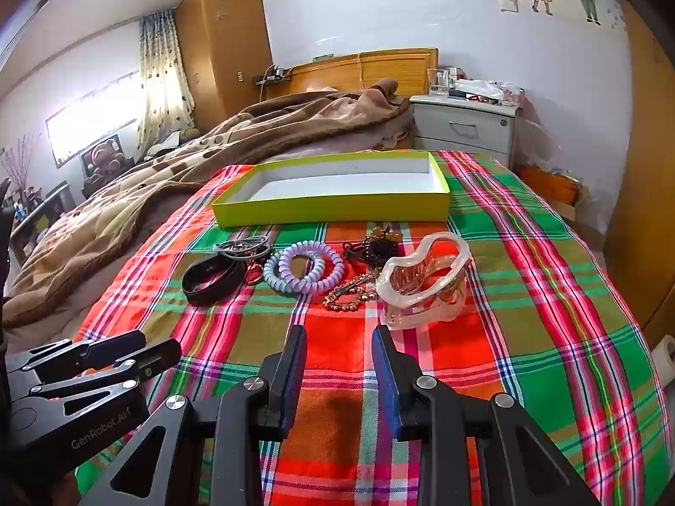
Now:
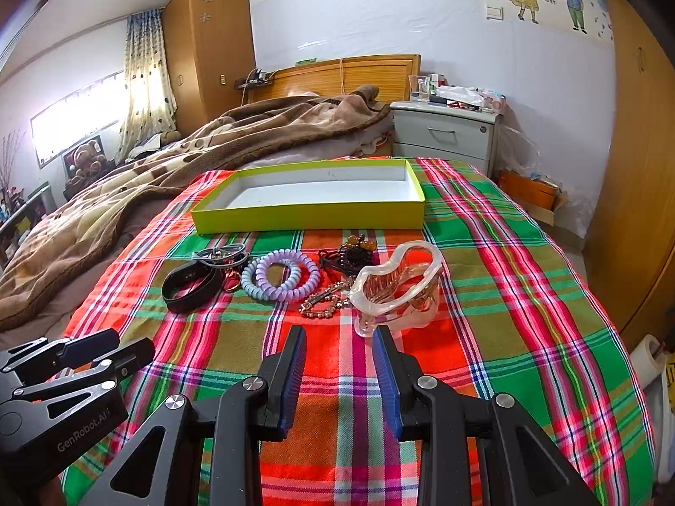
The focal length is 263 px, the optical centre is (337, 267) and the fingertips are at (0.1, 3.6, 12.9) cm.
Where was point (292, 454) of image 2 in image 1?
[314, 451]
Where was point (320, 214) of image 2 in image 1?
[344, 206]
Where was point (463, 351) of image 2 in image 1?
[490, 346]
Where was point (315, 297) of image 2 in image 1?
[340, 289]
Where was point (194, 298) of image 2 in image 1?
[216, 290]
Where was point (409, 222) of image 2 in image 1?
[434, 214]
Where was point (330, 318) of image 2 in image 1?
[355, 311]
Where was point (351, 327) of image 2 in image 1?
[377, 320]
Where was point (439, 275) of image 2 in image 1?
[466, 267]
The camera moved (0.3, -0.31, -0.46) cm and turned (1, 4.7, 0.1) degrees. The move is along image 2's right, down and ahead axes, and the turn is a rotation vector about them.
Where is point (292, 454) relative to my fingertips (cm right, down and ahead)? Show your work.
Same point in image 1: (314, 451)
Lens distortion: too large to triangulate
Depth by eye ≈ 11.2 cm
Right of the camera ≈ -2.4 cm
Down from the camera ≈ 9.9 cm
From the fingertips = (right, down, depth) - fingertips = (-2.4, 9.9, 11.2) - (0.1, 3.6, 12.9) = (-2.5, 6.3, -1.7) cm
Would the fingertips close on that exact spot? no
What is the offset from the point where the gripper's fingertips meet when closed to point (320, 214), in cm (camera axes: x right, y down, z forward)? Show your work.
Same point in image 1: (344, 206)
Lens distortion: small
Corrected for the turn = (344, 206) rotated by (-1, -4.7, -0.1) degrees = (322, 211)
Disparity in y = 211 - 214 = -3 px, too small to triangulate
Depth by eye ≈ 26.9 cm
Right of the camera ≈ -1.7 cm
Down from the camera ≈ -5.6 cm
From the fingertips = (right, down, depth) - fingertips = (-1.7, -5.6, 26.9) - (0.1, 3.6, 12.9) = (-1.8, -9.2, 14.0) cm
Would the fingertips close on that exact spot? no
